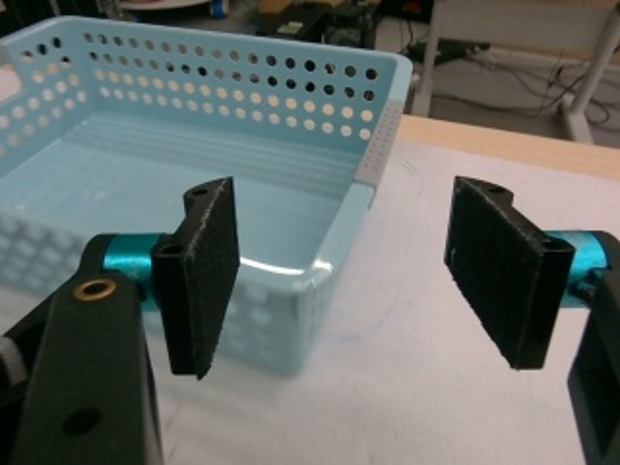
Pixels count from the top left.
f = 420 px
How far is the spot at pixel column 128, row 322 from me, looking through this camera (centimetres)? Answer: 6.2 centimetres
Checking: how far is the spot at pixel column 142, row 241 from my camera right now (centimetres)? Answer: 8.4 centimetres
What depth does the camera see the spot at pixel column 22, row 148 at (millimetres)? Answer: 328 millimetres
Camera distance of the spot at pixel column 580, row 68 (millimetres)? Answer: 2053 millimetres
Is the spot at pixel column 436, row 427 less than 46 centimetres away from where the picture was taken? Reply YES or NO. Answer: YES
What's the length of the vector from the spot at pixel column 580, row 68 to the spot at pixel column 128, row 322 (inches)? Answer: 100.2 inches
